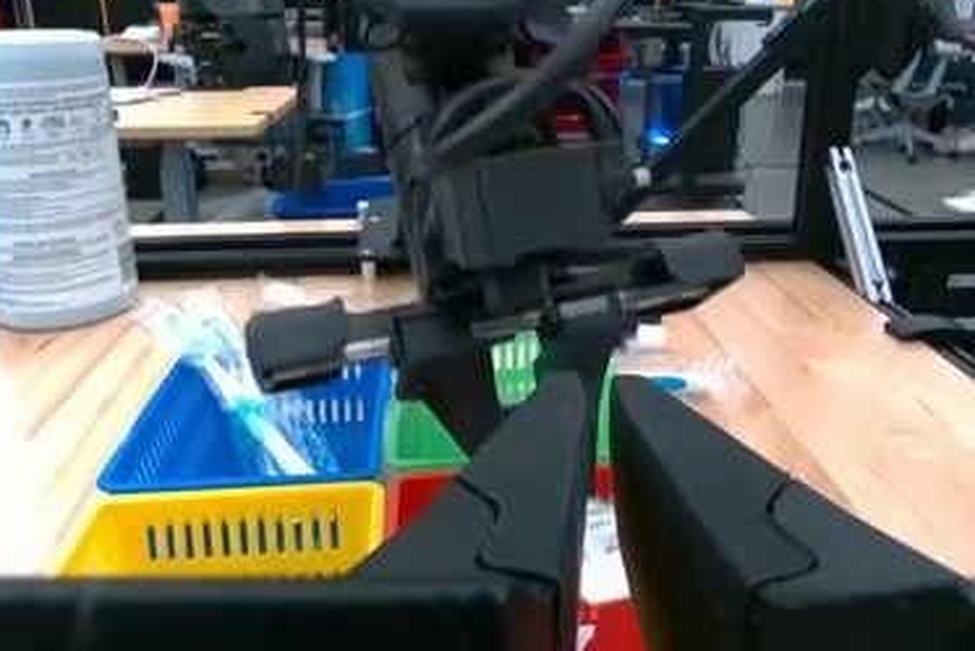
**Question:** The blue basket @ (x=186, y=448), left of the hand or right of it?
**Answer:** left

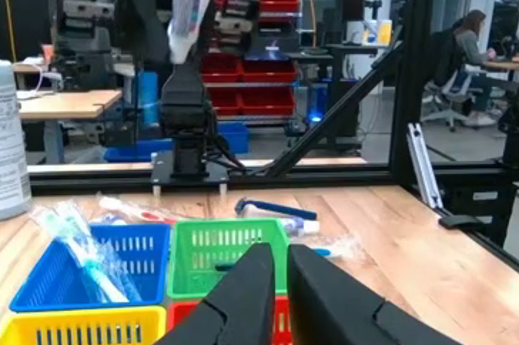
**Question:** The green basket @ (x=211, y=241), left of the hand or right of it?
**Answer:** left

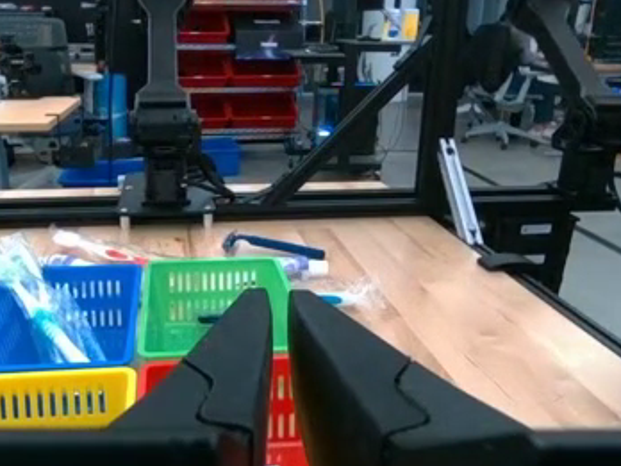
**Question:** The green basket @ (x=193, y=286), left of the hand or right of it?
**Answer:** left

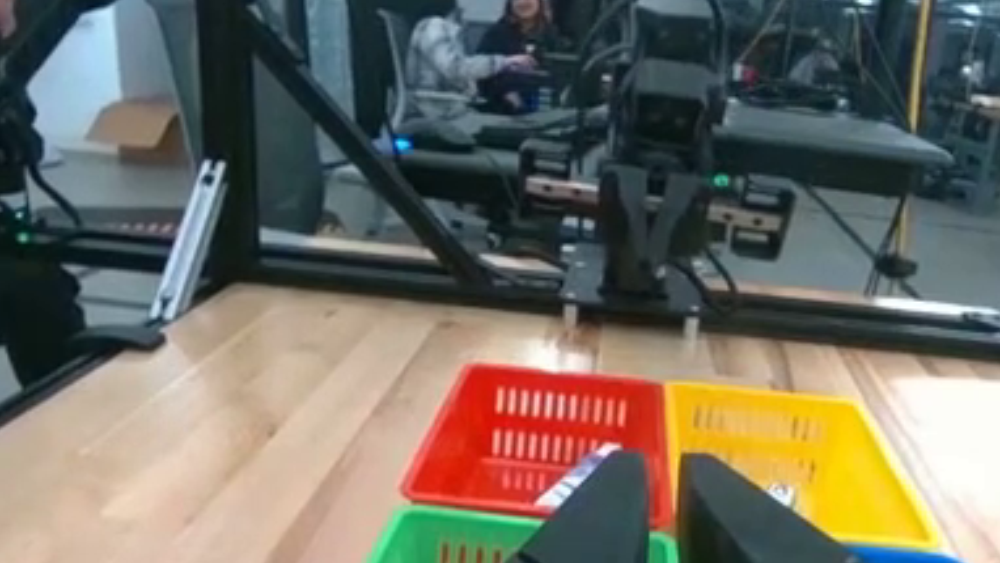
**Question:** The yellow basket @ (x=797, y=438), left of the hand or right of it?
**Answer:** right

